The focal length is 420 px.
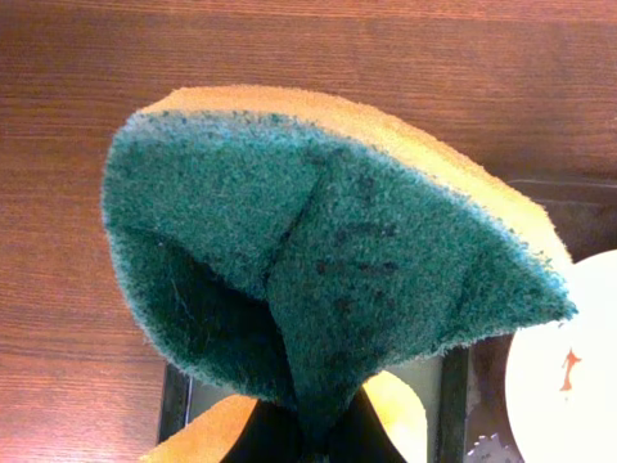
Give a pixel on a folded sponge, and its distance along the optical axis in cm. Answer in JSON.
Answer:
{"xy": [318, 257], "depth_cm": 6.4}

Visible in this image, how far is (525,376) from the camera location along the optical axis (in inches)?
11.27

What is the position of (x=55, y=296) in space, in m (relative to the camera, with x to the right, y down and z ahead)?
(-0.184, 0.047, 0.307)

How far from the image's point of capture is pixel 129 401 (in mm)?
296

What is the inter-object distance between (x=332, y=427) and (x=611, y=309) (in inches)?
12.34

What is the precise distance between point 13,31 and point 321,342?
0.40 meters

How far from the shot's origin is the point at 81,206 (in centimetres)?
31.7

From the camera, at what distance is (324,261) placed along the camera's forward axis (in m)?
0.06

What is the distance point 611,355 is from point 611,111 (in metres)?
0.18

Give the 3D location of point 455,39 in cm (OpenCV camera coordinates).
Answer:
(11.5, -15.1, 32.3)

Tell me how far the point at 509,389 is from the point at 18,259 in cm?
36.3

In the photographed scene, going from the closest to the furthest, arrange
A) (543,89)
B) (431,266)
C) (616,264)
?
(431,266)
(616,264)
(543,89)

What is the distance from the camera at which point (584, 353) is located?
28.9 cm

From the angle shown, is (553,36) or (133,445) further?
(553,36)

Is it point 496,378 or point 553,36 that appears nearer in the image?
point 496,378

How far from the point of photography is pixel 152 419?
29.4 cm

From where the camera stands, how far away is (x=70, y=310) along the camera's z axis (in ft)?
1.00

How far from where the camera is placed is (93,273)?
1.011ft
